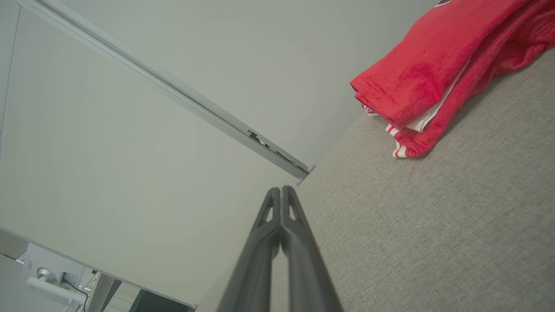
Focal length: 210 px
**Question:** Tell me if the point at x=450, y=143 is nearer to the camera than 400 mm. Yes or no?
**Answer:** yes

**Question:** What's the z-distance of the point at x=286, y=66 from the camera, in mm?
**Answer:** ~650 mm

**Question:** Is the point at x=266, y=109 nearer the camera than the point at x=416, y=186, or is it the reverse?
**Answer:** the point at x=416, y=186

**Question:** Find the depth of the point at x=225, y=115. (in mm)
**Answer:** ~723 mm

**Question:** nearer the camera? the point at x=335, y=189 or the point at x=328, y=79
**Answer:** the point at x=335, y=189

